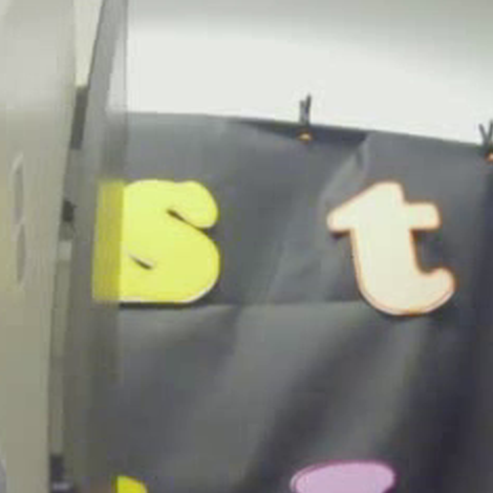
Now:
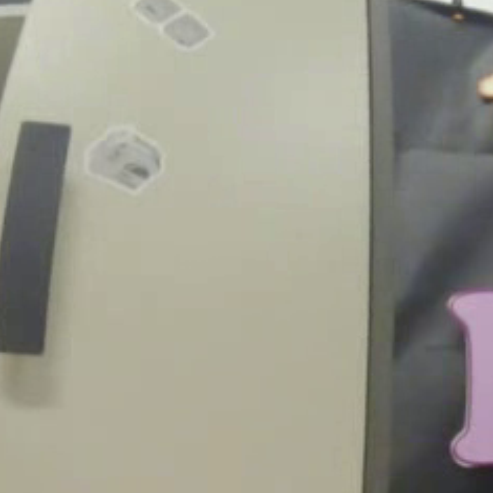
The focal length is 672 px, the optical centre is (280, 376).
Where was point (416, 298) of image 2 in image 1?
[261, 474]
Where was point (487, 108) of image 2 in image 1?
[337, 245]
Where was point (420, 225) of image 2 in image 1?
[264, 390]
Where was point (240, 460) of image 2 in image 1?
out of view
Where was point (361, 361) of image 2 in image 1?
out of view
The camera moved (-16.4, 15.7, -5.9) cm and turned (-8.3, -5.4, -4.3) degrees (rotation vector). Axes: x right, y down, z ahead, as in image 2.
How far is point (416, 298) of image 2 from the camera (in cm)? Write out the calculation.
Match in image 1: (261, 474)
Lens distortion: too large to triangulate
Estimated depth ≈ 103.7 cm
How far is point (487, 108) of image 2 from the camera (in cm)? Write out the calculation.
Match in image 1: (337, 245)
Lens distortion: too large to triangulate
Estimated depth ≈ 111.9 cm
